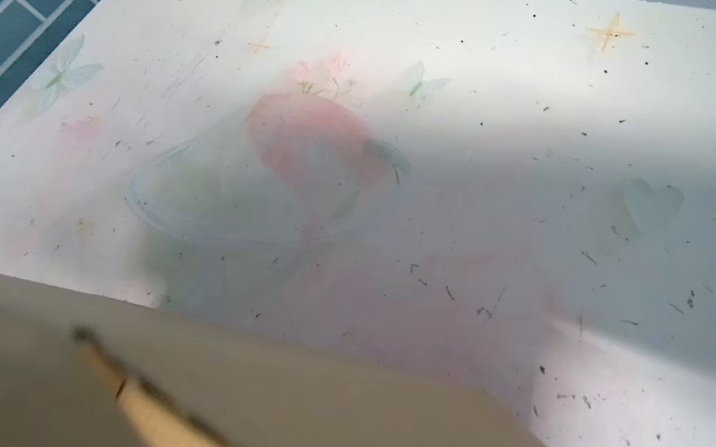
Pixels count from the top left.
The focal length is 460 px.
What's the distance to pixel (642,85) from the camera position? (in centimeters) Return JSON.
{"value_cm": 27.8}
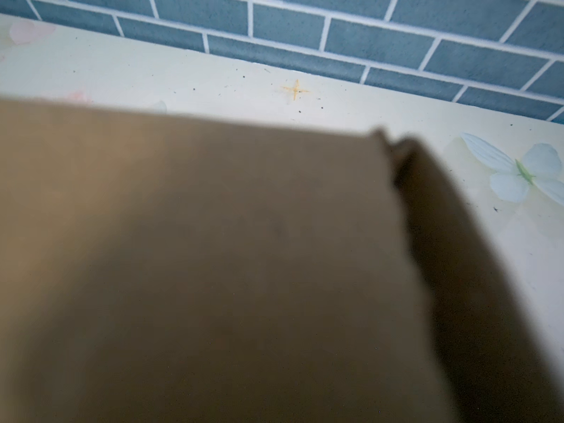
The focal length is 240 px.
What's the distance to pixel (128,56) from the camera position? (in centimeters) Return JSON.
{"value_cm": 28.7}
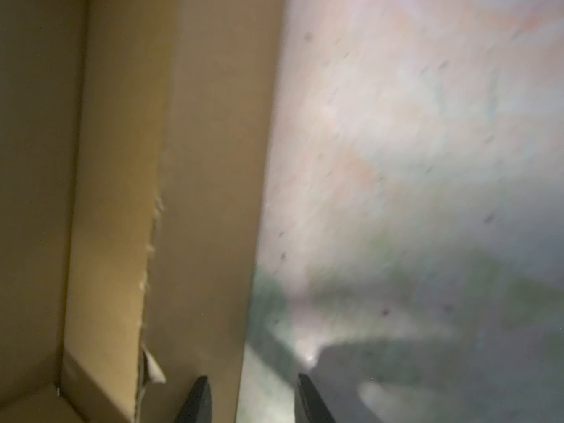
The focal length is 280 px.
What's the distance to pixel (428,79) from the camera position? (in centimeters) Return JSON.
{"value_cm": 8.9}
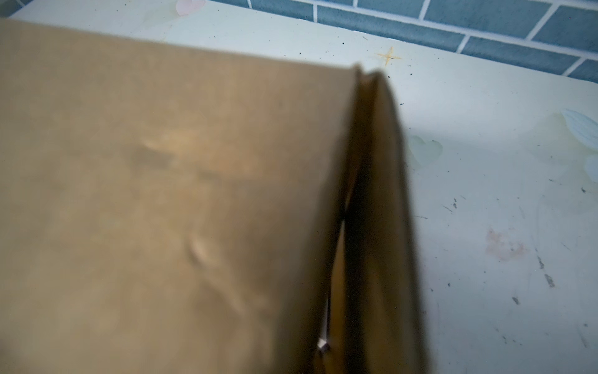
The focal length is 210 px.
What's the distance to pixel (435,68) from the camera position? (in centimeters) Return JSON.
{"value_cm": 26.0}
